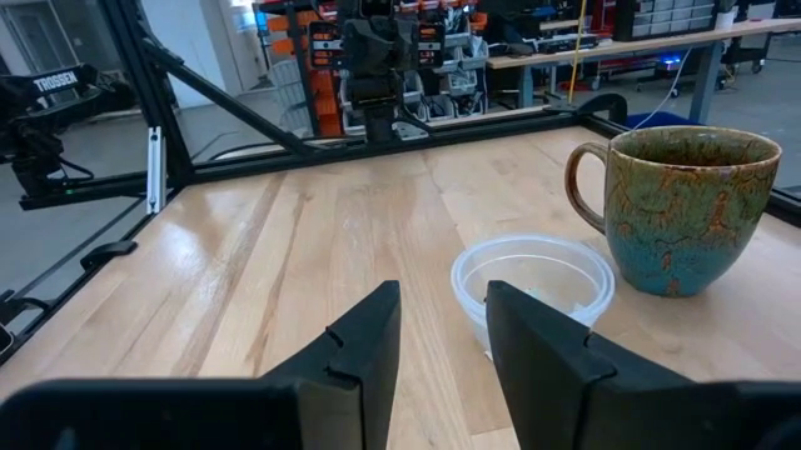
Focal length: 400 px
The end effector points straight at the mug at [691, 174] after shifting 165 mm right and 1 mm up.
In the gripper's forward direction, the gap from the tips to the mug at [691, 174] measures 146 mm.
